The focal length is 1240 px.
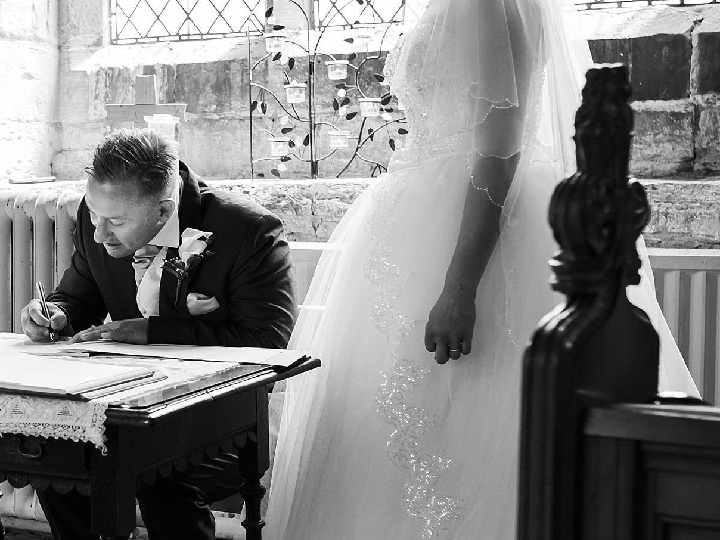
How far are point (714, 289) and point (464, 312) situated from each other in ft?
4.79

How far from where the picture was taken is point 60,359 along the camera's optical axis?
257 cm

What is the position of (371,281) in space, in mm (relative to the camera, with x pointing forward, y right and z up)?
(2725, 23, -25)

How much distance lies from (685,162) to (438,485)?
2.00 meters

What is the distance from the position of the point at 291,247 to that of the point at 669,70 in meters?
1.37

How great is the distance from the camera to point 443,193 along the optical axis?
8.72 feet

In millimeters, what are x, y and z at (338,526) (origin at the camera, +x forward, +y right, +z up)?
(2720, -47, -559)

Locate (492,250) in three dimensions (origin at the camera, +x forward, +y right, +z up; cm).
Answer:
(258, 27, 4)

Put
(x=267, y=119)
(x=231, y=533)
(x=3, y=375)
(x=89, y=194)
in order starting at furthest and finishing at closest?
(x=267, y=119), (x=231, y=533), (x=89, y=194), (x=3, y=375)

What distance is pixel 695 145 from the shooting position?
4.17 metres

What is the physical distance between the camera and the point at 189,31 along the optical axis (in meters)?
5.11

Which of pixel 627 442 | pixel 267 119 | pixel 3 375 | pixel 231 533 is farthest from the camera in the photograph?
pixel 267 119

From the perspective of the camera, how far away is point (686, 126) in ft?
13.7

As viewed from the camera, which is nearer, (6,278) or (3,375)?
(3,375)

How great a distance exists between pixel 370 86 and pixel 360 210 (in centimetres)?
184

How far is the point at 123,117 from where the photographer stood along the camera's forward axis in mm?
4746

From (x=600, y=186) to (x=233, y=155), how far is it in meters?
3.67

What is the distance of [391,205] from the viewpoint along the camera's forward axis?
2.72 metres

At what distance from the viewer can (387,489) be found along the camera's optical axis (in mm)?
2658

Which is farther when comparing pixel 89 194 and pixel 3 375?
pixel 89 194

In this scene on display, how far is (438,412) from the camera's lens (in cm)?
263

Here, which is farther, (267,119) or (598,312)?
(267,119)

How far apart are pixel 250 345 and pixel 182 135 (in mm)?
2158
